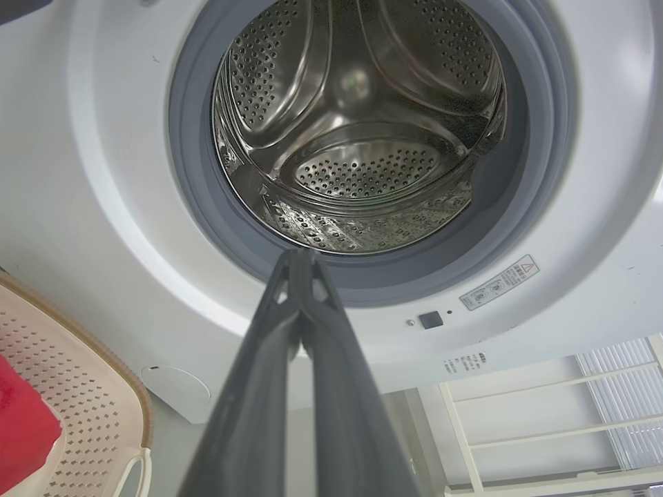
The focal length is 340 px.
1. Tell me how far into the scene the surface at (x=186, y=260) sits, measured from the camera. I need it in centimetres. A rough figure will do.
It's about 39 cm away.
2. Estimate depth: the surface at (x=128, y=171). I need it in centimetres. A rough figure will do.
Around 32 cm.
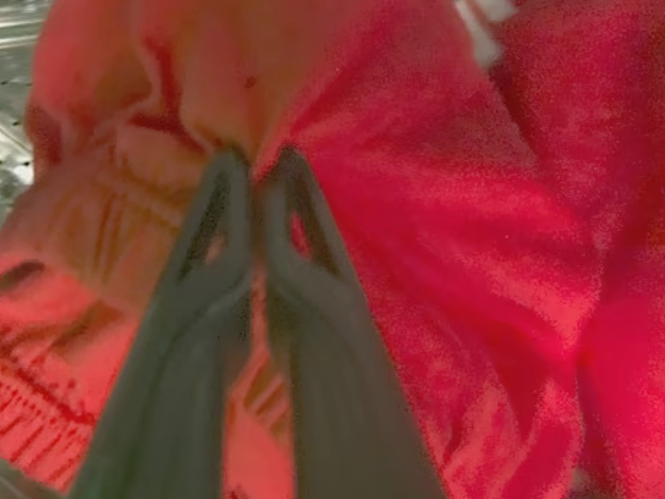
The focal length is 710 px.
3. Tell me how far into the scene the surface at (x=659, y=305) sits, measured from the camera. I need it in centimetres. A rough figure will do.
It's about 16 cm away.
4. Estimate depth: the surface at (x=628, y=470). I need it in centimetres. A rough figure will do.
Around 16 cm.
